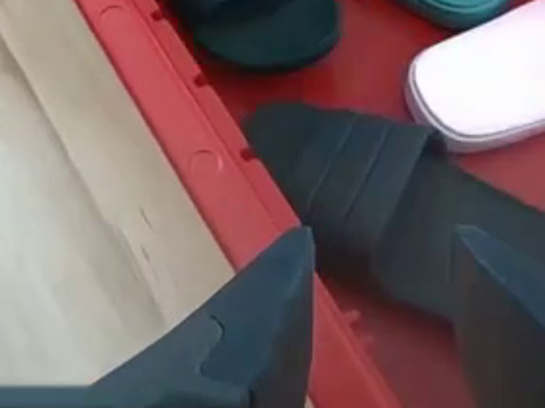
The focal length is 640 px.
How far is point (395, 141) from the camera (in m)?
0.35
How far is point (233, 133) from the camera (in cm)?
20.4
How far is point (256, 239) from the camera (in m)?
0.19
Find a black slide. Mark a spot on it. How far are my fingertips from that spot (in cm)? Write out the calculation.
Where the fingertips would meet: at (392, 245), depth ≈ 10.9 cm
Black slide: at (432, 215), depth ≈ 34.6 cm
Ahead = object depth − fingertip depth = 34.6 − 10.9 = 23.7 cm
Right of the fingertips ≈ 4.5 cm
Down from the fingertips ≈ 2.4 cm
Straight-line distance = √(ahead² + right² + down²) = √(23.7² + 4.5² + 2.4²) = 24.2 cm
